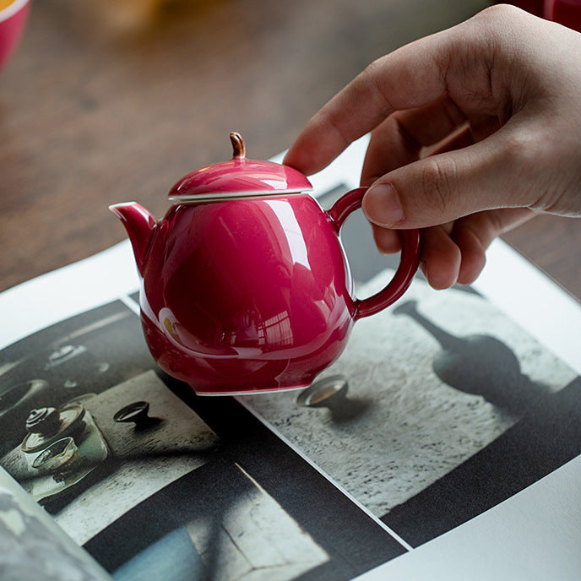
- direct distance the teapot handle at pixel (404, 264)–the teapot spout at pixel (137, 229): 0.097 m
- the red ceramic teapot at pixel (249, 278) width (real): 0.090 m
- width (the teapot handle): 0.031 m
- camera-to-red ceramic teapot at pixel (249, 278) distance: 0.384 m
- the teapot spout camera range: 0.416 m
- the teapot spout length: 0.027 m
